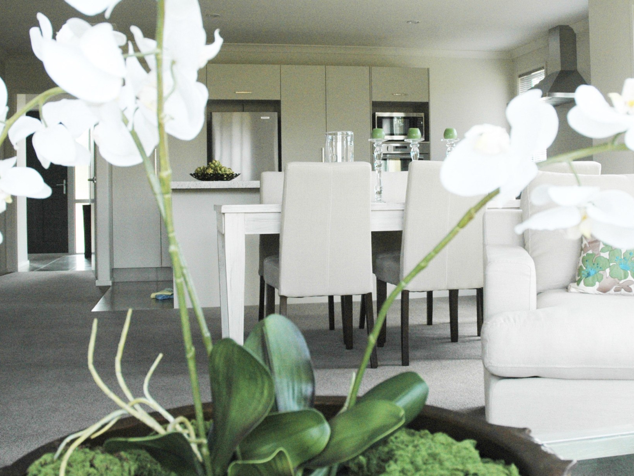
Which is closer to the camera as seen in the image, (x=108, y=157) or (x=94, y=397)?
(x=108, y=157)

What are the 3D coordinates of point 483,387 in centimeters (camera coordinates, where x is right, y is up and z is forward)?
(68, -61, 269)

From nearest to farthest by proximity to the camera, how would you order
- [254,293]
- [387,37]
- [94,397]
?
[94,397]
[254,293]
[387,37]

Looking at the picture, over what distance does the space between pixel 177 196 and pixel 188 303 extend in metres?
0.74

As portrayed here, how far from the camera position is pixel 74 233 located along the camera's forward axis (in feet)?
34.8

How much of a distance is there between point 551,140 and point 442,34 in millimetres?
7149

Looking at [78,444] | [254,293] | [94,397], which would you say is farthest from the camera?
[254,293]

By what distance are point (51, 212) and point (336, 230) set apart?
8.75 meters

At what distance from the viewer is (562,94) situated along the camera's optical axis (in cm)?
588

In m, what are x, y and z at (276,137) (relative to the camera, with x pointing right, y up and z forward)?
(-0.44, 1.12, 7.50)

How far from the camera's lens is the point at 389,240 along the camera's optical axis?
167 inches

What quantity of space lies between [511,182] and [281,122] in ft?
23.8

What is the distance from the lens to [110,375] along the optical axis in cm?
311

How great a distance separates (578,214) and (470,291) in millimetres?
4996

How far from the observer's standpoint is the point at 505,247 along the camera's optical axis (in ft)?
7.70

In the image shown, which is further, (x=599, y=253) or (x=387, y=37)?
(x=387, y=37)

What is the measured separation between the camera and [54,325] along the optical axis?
444 centimetres

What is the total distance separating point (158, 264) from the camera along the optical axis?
23.3 feet

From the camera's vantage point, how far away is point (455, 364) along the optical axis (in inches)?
121

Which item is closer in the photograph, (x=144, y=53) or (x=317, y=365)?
(x=144, y=53)

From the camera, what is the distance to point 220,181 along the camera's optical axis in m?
4.66

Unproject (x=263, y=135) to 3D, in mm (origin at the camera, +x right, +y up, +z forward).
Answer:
(-584, 1133, 7431)

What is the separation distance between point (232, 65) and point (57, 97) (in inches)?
87.6
